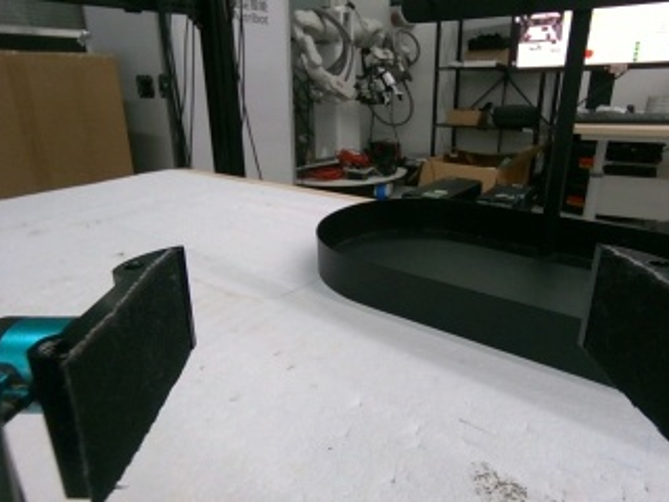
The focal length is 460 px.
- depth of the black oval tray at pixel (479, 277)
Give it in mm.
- 313 millimeters
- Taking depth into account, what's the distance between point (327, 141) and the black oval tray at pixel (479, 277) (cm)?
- 322.8 centimeters
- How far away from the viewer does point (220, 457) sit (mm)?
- 173 millimeters
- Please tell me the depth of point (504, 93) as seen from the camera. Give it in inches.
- 122.7 inches
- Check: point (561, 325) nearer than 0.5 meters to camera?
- yes
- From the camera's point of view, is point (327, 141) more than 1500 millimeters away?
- yes
